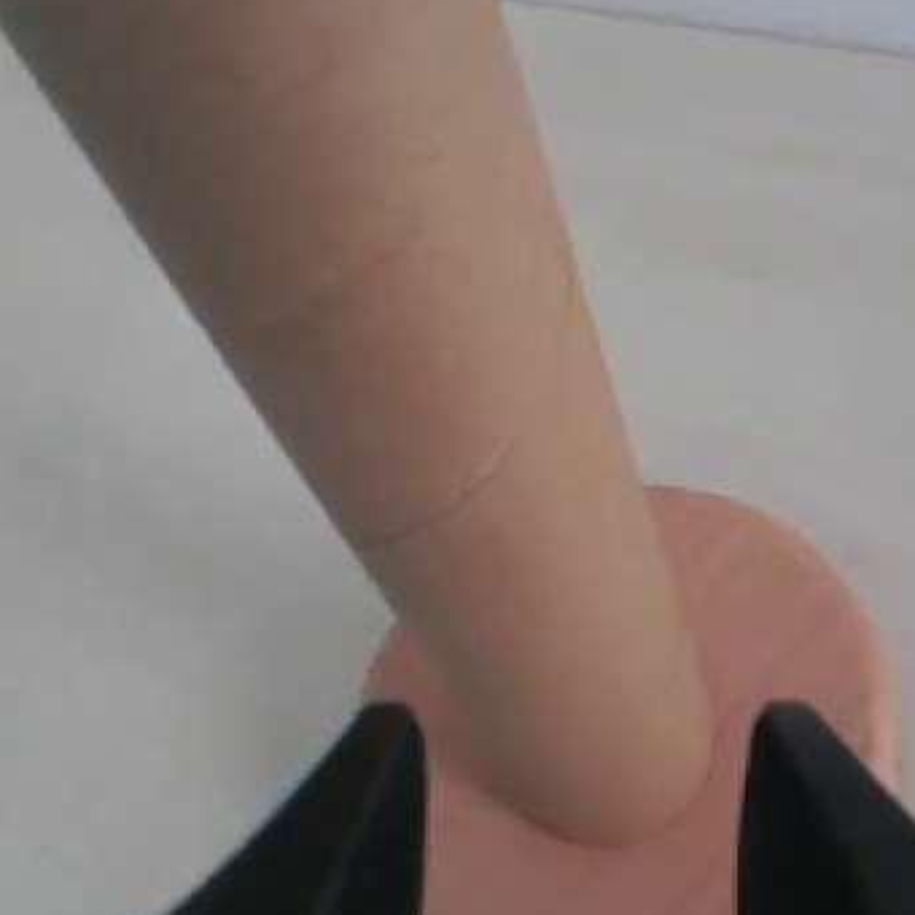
What planar nudge makes the fingers point straight at the cardboard tube (inches)? Number only. Use signs: + is right and down.
Answer: (-1.2, -2.5)
So how far away from us is the cardboard tube in this picture (inches)? Number only.
Answer: 4.9
